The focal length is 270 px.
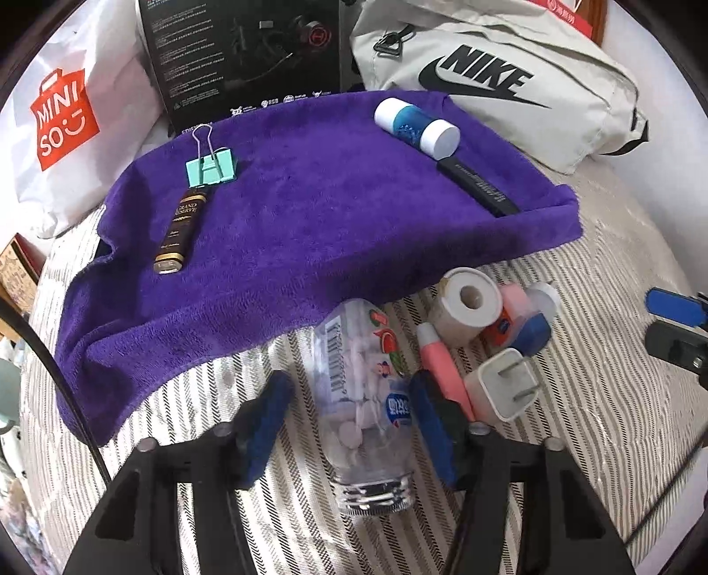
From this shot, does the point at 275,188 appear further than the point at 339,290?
Yes

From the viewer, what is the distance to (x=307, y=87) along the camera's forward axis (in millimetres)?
239

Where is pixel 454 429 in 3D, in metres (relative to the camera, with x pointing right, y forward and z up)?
(0.033, 0.076, -0.039)

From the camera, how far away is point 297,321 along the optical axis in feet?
0.399

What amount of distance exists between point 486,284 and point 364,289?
0.185 ft

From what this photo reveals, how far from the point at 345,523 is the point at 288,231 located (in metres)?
0.161

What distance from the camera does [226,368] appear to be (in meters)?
0.125

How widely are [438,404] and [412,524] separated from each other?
0.062 meters

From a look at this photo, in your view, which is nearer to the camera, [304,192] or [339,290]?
[339,290]

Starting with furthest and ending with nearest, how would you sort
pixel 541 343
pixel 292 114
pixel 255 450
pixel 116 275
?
1. pixel 292 114
2. pixel 116 275
3. pixel 541 343
4. pixel 255 450

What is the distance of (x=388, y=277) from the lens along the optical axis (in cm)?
12.0

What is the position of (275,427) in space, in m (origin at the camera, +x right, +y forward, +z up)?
(-0.029, 0.096, -0.047)

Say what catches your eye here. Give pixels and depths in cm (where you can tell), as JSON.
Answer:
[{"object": "clear candy bottle", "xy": [363, 398]}, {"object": "pink tube", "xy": [443, 372], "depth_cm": 11.0}, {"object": "green clip", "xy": [210, 168], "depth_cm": 17.8}, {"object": "purple towel", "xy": [310, 212], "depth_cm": 16.7}, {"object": "white plug", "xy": [505, 385], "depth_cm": 9.4}]

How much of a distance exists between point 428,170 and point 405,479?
20.8 centimetres

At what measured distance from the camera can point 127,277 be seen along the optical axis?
137 millimetres

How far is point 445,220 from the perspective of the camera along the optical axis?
166mm

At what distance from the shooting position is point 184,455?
0.215ft

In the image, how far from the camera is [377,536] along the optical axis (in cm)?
8.8
